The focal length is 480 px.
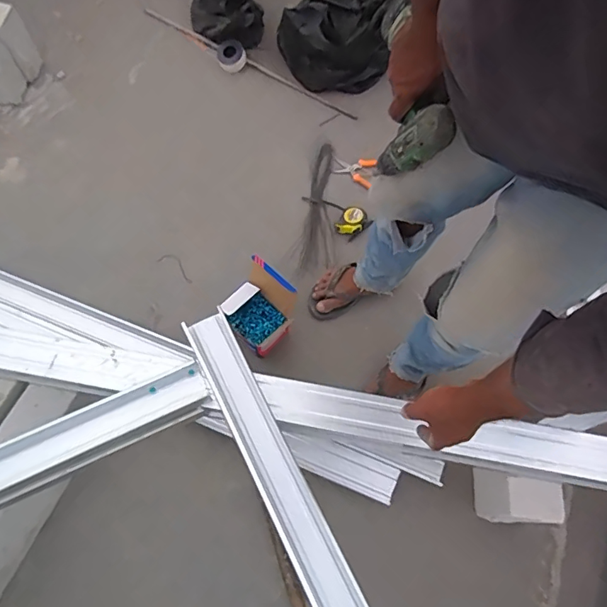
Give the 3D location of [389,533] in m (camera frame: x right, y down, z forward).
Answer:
(0.198, 0.528, 1.109)

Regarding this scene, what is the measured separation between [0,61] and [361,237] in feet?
3.71

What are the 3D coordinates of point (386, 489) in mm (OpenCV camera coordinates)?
(170, 379, 982)

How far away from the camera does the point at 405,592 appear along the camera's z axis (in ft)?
3.41

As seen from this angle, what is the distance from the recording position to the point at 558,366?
418mm

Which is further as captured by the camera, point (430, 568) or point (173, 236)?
point (173, 236)

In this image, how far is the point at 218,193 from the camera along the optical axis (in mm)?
1400

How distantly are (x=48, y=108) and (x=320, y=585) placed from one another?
1.48 metres

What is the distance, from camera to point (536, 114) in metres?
0.30

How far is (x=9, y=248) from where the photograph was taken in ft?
4.23

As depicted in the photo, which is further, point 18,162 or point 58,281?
point 18,162

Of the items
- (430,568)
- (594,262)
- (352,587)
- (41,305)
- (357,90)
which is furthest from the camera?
(357,90)

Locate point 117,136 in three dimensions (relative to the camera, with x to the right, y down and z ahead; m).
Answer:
(-0.563, -0.505, 1.455)

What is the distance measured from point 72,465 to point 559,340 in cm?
75.6

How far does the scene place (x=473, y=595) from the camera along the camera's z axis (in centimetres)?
100.8

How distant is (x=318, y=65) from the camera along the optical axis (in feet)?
4.66

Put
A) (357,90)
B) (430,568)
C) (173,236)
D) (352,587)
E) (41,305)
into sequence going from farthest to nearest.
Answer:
1. (357,90)
2. (173,236)
3. (41,305)
4. (430,568)
5. (352,587)

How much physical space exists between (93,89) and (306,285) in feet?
3.05

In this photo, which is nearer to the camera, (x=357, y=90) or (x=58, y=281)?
(x=58, y=281)

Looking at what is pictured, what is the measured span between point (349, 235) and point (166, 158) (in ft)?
2.01

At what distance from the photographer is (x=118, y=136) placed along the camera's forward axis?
1452mm

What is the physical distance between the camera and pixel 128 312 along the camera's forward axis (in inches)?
47.67

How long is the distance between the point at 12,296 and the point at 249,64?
0.97m
